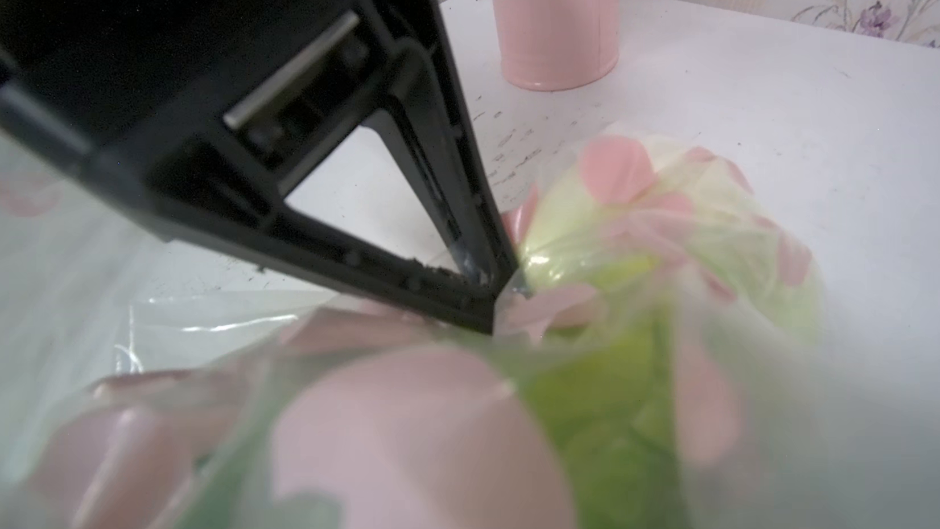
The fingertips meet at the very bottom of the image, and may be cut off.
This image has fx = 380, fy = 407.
**Question:** TCP to the pink can near column 555, row 23, side/vertical/depth components, in centimetres? Answer in a sentence.
**Answer:** The gripper-frame move from the fingertips to the pink can near column 555, row 23 is 1.9 cm right, 12.9 cm up and 24.3 cm forward.

